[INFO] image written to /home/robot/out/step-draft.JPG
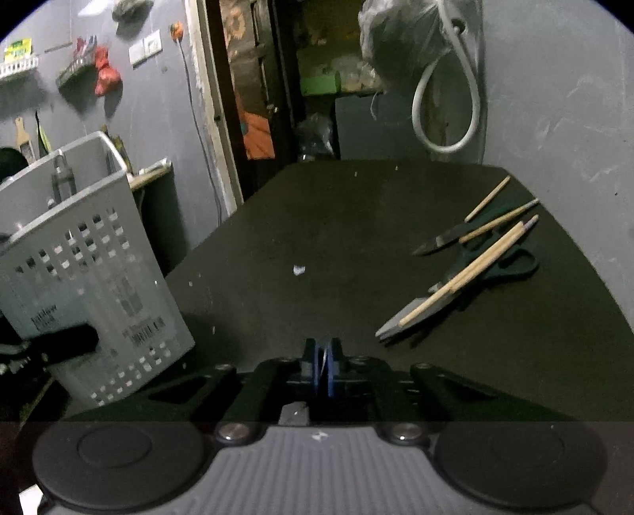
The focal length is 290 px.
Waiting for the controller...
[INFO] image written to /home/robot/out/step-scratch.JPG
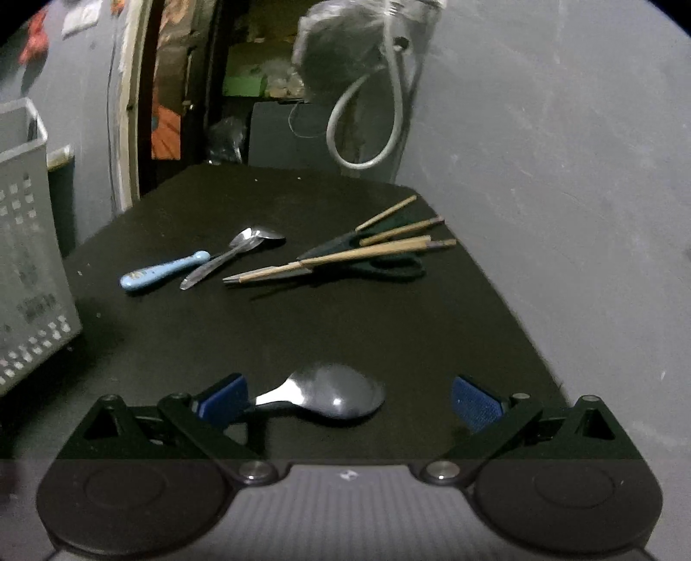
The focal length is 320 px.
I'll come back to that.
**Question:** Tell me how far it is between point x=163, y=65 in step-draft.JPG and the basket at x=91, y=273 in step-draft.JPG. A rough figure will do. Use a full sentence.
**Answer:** The direct distance between point x=163, y=65 in step-draft.JPG and the basket at x=91, y=273 in step-draft.JPG works out to 42 inches.

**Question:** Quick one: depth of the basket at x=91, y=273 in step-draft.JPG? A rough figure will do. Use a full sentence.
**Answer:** From the lens, the basket at x=91, y=273 in step-draft.JPG is about 5 inches away.

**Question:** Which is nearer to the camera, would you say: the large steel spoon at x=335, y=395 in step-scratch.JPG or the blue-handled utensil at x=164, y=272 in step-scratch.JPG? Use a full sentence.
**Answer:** Of the large steel spoon at x=335, y=395 in step-scratch.JPG and the blue-handled utensil at x=164, y=272 in step-scratch.JPG, the camera is closer to the large steel spoon.

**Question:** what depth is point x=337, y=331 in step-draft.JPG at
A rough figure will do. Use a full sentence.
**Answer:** Along the camera's viewing axis, point x=337, y=331 in step-draft.JPG is 8 inches out.

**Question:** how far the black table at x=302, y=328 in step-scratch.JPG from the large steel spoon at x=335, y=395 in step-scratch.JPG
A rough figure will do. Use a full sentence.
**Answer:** As the crow flies, the black table at x=302, y=328 in step-scratch.JPG to the large steel spoon at x=335, y=395 in step-scratch.JPG is 3 inches.

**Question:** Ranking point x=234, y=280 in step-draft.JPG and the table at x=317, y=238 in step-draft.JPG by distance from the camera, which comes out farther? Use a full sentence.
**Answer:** Seen from the camera, of point x=234, y=280 in step-draft.JPG and the table at x=317, y=238 in step-draft.JPG the further one is the table at x=317, y=238 in step-draft.JPG.

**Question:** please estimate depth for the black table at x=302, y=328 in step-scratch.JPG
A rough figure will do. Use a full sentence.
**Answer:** The depth of the black table at x=302, y=328 in step-scratch.JPG is 9 inches.

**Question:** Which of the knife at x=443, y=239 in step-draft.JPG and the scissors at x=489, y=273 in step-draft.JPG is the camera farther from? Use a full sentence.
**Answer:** When the knife at x=443, y=239 in step-draft.JPG and the scissors at x=489, y=273 in step-draft.JPG are compared by camera distance, the farther is the knife.

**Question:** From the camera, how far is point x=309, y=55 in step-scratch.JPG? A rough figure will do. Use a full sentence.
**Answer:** From the lens, point x=309, y=55 in step-scratch.JPG is about 22 inches away.

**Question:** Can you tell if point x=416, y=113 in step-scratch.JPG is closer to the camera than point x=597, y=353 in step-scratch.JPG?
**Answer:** no

